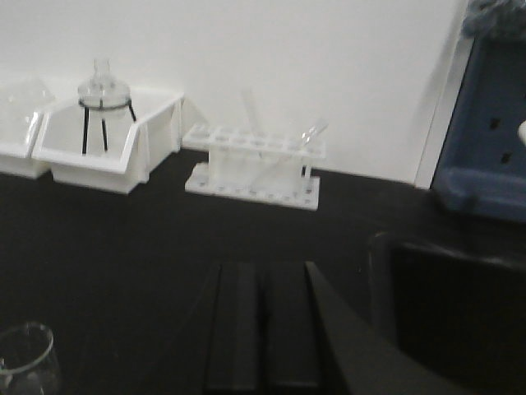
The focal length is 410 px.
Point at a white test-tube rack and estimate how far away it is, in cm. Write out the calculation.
Location: (264, 169)
Edge pixels: (246, 199), (255, 136)
Apparent size = √((255 − 246)² + (199 − 136)²) = 64 px
True size ≈ 10.2 cm
Distance from the camera = focal length × true size / apparent size = 410 × 10.2 / 64 = 65.3 cm
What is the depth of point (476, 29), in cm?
55.4
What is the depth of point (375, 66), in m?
0.669
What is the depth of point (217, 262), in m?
0.515
